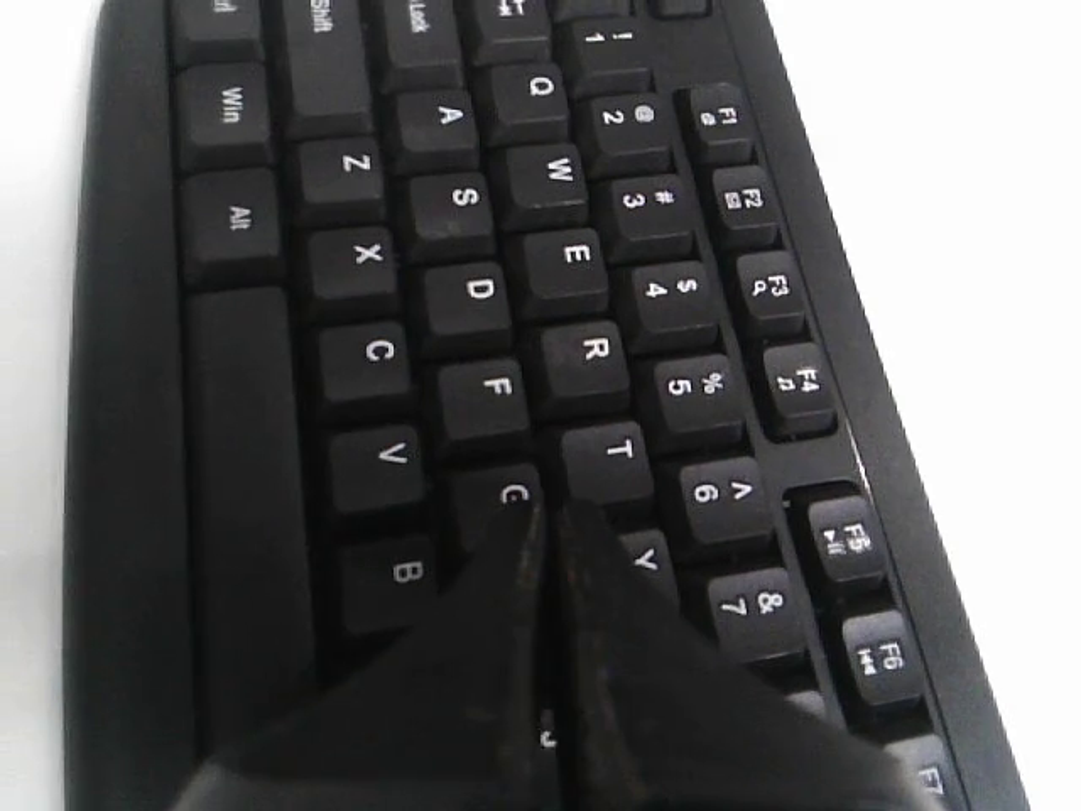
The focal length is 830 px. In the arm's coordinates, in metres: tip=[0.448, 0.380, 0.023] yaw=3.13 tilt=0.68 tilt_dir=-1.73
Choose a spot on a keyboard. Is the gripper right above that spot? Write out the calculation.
Keyboard: pixel (433, 262)
Where the gripper would land: (538, 608)
Error right in the image ≈ -0.020 m
Error up in the image ≈ 0.061 m
Image right, in the arm's axes = (cos(yaw), sin(yaw)) = (cos(3.13), sin(3.13)) = (-1.000, 0.012)
Image up, in the arm's axes = (-sin(yaw), cos(yaw)) = (-0.012, -1.000)
Move = error right × image right + error up × image up = -0.020 × (-1.000, 0.012) + 0.061 × (-0.012, -1.000) = (0.019, -0.061) m
Goal = tip + move = (0.448, 0.380) + (0.019, -0.061) = (0.467, 0.319) m
Length of the move = √(0.019² + (-0.061)²) = 0.064 m
Lined up (within 0.02 m)? 0.064 ≥ 0.02, so no
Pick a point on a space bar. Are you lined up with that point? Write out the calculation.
Space bar: pixel (249, 541)
Where the gripper would land: (538, 608)
Error right in the image ≈ -0.045 m
Error up in the image ≈ 0.009 m
Image right, in the arm's axes = (cos(yaw), sin(yaw)) = (cos(3.13), sin(3.13)) = (-1.000, 0.012)
Image up, in the arm's axes = (-sin(yaw), cos(yaw)) = (-0.012, -1.000)
Move = error right × image right + error up × image up = -0.045 × (-1.000, 0.012) + 0.009 × (-0.012, -1.000) = (0.045, -0.010) m
Goal = tip + move = (0.448, 0.380) + (0.045, -0.010) = (0.493, 0.370) m
Length of the move = √(0.045² + (-0.010)²) = 0.046 m
Lined up (within 0.02 m)? 0.046 ≥ 0.02, so no
